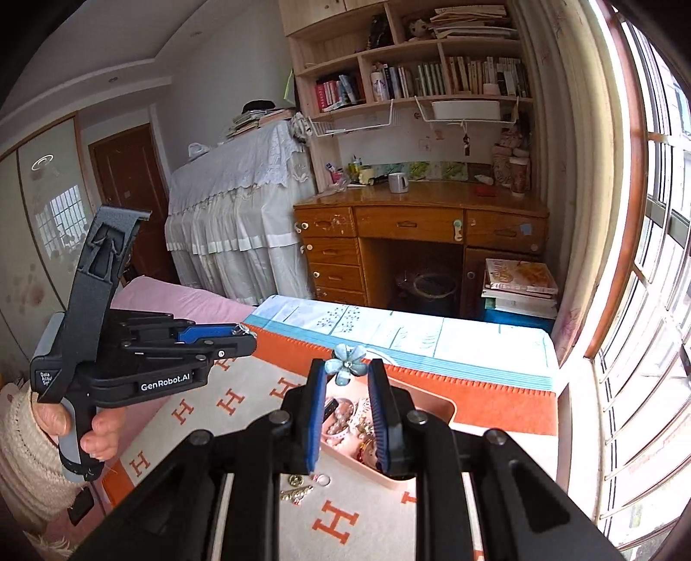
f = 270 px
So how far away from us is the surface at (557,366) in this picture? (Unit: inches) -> 13.2
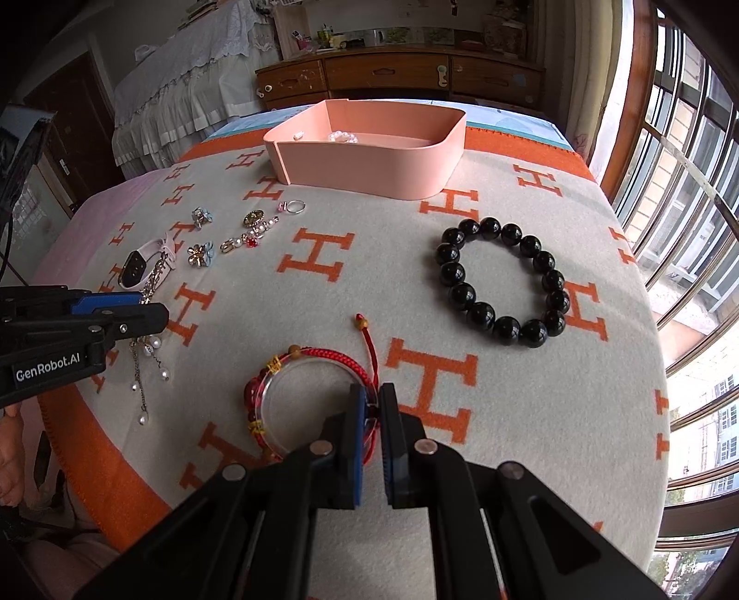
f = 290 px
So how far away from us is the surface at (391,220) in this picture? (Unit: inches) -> 7.7
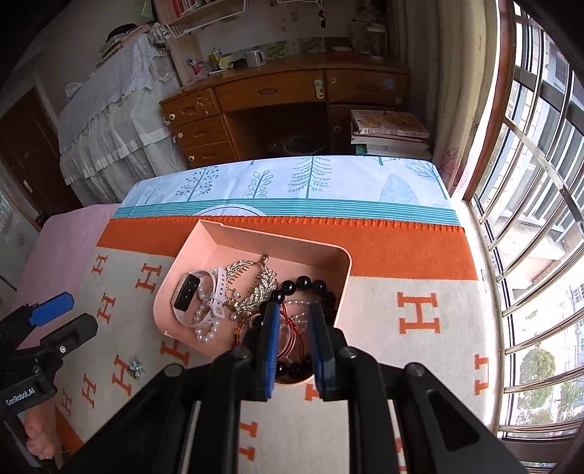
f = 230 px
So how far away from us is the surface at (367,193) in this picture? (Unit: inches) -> 11.5
